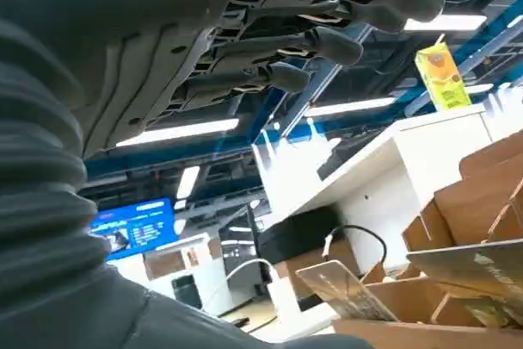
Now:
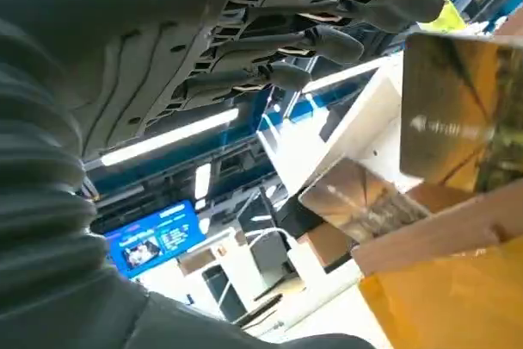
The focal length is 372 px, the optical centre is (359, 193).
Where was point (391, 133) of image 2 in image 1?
[387, 181]
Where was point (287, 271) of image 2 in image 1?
[257, 292]
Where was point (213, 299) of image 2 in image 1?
hidden
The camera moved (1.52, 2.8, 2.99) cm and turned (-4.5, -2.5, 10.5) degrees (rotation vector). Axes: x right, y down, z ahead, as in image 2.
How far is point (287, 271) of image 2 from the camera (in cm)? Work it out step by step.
Match in image 1: (257, 292)
Lens distortion: small
With the camera's turn undone = (257, 292) rotated by (4.5, 2.5, -10.5) degrees = (292, 275)
Parallax in x = 292 - 287 = 5 px, too small to triangulate
Depth by eye: about 143.9 cm
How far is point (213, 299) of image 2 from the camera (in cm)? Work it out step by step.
Match in image 1: hidden, so can't triangulate
Depth by eye: about 117.0 cm
